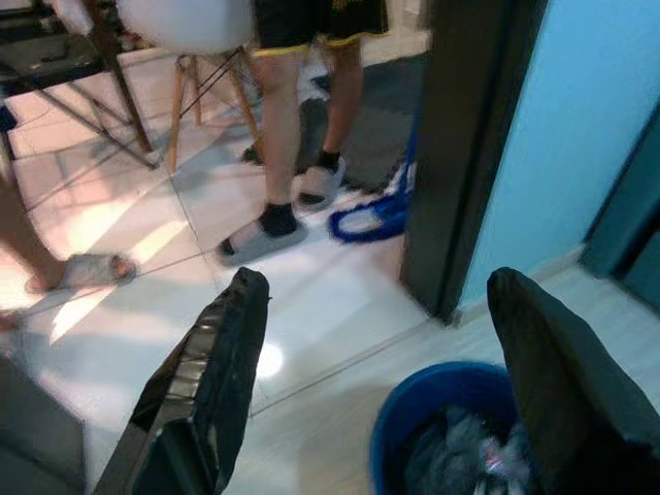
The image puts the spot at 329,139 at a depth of 1.252 m.
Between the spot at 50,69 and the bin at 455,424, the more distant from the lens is the spot at 50,69.
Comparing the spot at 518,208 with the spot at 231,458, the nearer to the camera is the spot at 231,458.
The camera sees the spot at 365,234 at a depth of 1.191 m.
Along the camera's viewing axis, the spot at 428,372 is 0.614 m out.
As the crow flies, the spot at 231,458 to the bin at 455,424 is 0.632 m.
